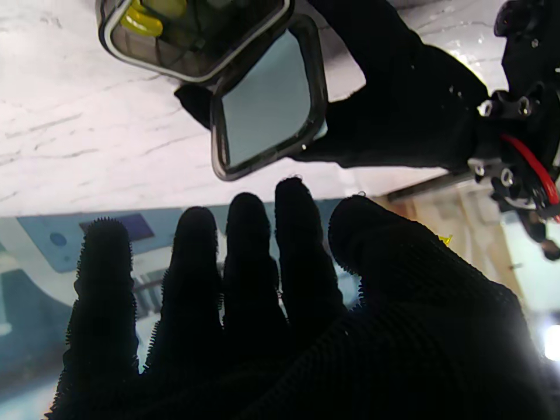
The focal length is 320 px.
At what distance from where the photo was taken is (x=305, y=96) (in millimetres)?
135

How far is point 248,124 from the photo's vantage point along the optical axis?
15.8 centimetres

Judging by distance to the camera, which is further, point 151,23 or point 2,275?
point 2,275

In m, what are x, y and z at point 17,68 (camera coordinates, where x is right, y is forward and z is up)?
(-0.133, 0.155, 0.072)

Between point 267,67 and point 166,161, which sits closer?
point 267,67

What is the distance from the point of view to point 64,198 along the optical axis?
0.33m

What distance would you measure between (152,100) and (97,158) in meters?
0.10

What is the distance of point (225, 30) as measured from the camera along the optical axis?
0.15 metres

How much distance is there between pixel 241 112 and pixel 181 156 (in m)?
0.15

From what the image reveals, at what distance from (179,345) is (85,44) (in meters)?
0.15

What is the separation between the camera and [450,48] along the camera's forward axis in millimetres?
229

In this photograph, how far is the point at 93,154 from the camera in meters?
0.26

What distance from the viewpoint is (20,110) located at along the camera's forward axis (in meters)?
0.18

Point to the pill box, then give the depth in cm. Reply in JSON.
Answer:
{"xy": [195, 34], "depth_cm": 15.5}

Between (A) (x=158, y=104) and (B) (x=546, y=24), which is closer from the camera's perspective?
(B) (x=546, y=24)

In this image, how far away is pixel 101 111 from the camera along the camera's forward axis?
0.20 metres

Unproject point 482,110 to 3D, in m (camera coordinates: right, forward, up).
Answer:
(0.113, 0.182, 0.055)
